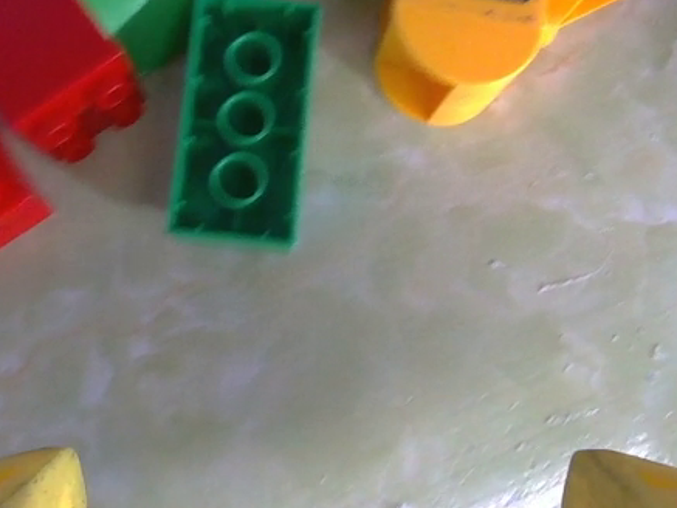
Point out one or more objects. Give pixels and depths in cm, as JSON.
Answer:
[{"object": "green brick", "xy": [242, 116], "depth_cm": 15.7}]

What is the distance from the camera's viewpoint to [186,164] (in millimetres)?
152

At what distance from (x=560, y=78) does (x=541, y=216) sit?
43mm

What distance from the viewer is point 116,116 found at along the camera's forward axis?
0.525ft

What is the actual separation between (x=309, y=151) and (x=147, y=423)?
88 millimetres

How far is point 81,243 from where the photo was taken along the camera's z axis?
16.6 cm

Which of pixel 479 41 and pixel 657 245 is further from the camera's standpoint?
pixel 657 245

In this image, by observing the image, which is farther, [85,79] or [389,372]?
[389,372]

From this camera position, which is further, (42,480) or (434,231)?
(434,231)

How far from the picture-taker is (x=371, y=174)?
177mm

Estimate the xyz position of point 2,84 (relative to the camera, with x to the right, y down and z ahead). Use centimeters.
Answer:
(-7.8, -4.0, 13.8)

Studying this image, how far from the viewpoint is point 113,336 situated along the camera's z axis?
16.5 cm

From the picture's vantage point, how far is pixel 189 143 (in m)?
0.152

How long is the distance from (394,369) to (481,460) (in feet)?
0.116

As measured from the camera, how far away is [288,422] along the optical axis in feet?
0.549

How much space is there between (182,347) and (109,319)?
0.070 feet

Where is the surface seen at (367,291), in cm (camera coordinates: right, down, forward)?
(0.8, 1.1, 17.3)

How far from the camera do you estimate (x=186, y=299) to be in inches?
6.61
